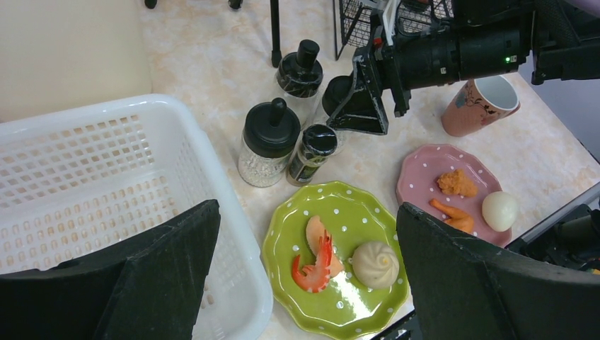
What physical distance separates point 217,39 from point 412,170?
391mm

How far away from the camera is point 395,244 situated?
416 mm

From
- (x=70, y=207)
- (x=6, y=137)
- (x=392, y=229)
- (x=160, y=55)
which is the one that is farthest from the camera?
(x=160, y=55)

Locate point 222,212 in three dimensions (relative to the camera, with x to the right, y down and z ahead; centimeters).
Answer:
(-7.8, 4.1, 29.0)

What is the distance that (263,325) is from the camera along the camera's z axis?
0.252 metres

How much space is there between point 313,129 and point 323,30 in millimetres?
338

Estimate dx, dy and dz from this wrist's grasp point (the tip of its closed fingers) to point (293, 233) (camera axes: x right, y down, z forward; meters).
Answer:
(-0.015, 0.062, 0.244)

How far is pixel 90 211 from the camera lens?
35.0 centimetres

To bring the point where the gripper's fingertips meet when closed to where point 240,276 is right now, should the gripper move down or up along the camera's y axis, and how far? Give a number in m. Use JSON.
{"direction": "down", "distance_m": 0.080}

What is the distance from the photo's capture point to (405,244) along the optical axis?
0.135 meters

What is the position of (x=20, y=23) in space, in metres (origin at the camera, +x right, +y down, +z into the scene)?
(-0.233, -0.119, 0.248)

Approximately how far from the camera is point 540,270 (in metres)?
0.070

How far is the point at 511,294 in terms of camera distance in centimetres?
6.6

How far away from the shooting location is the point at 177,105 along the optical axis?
322 millimetres

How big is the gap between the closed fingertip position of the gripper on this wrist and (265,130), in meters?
0.195

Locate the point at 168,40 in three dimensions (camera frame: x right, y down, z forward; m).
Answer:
(-0.222, -0.211, 0.493)

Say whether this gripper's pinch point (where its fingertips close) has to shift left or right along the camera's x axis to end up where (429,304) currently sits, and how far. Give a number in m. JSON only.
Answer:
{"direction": "right", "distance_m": 0.045}

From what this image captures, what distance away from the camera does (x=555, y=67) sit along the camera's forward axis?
253 mm

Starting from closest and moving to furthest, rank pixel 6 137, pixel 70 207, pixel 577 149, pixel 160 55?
1. pixel 6 137
2. pixel 70 207
3. pixel 160 55
4. pixel 577 149

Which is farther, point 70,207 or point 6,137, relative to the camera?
point 70,207

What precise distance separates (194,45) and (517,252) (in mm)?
616

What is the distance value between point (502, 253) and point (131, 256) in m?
0.102

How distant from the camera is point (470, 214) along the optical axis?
0.473 metres

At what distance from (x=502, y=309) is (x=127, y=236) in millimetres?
378

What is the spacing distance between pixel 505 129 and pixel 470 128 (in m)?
0.141

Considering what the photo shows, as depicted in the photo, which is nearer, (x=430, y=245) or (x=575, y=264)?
(x=430, y=245)

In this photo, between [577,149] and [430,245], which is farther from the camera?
[577,149]
